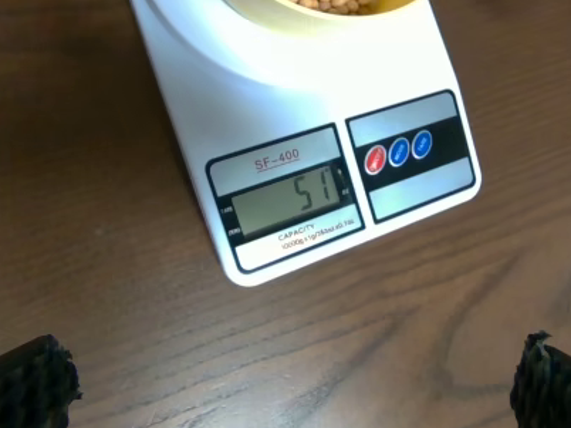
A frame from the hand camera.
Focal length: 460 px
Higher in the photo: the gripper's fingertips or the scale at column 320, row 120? the scale at column 320, row 120
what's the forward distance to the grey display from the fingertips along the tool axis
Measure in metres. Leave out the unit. 0.131
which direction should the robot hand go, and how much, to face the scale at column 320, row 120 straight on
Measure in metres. right 0.011, up 0.012
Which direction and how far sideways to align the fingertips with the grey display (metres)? right 0.001
